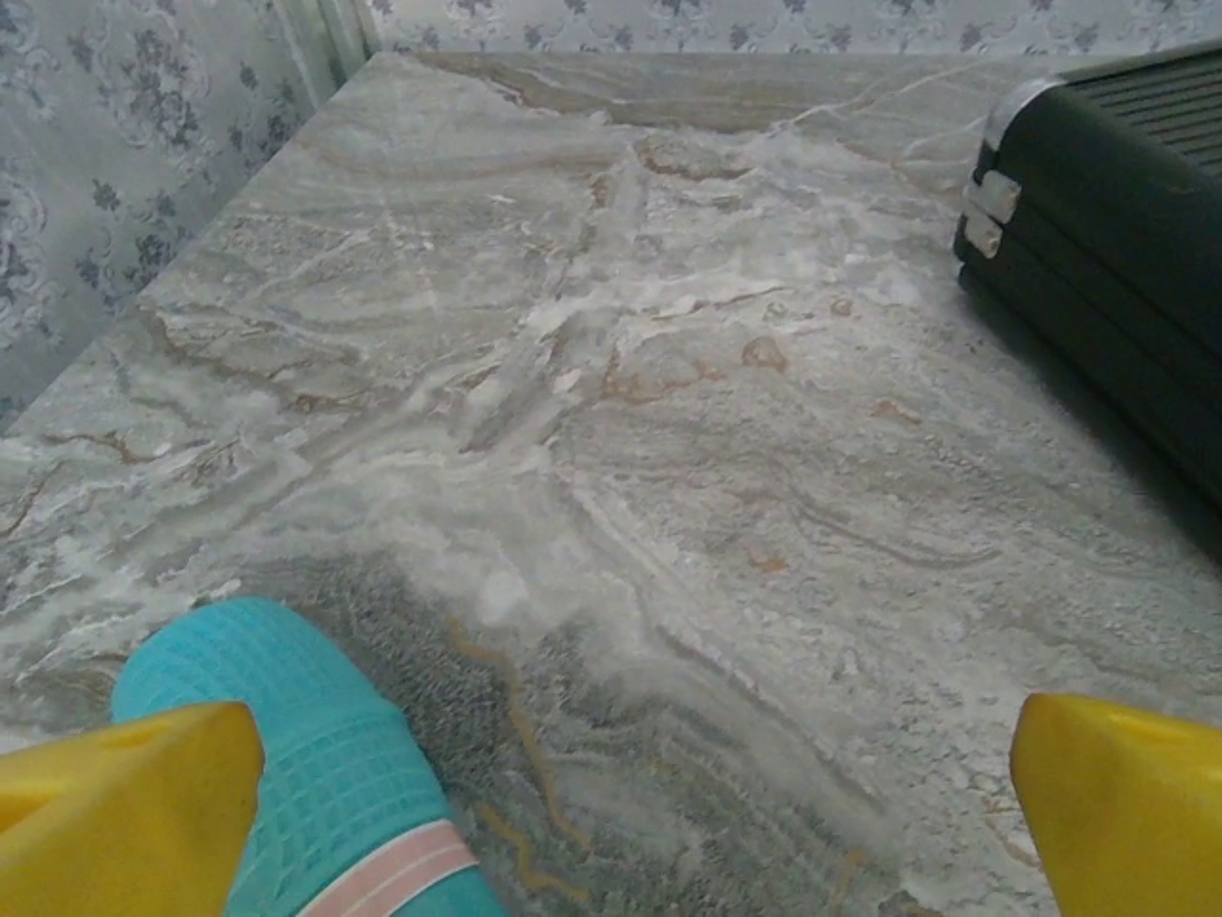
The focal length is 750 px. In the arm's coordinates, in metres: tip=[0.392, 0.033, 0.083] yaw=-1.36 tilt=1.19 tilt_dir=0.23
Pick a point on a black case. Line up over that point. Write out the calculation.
Black case: at (1093, 209)
Going straight down, the gripper lands at: (651, 879)
Offset right in the image: about 0.110 m
Offset up in the image: about 0.125 m
Image right, in the arm's axes = (cos(yaw), sin(yaw)) = (cos(-1.36), sin(-1.36)) = (0.209, -0.978)
Image up, in the arm's axes = (-sin(yaw), cos(yaw)) = (0.978, 0.209)
Move = offset right * image right + offset up * image up = 0.110 * (0.209, -0.978) + 0.125 * (0.978, 0.209) = (0.145, -0.081) m
New position = tip + move = (0.392, 0.033) + (0.145, -0.081) = (0.537, -0.048) m
Length of the move = sqrt(0.145^2 + (-0.081)^2) = 0.166 m
Lined up to begin with (within 0.02 m)? 0.166 >= 0.02, so no
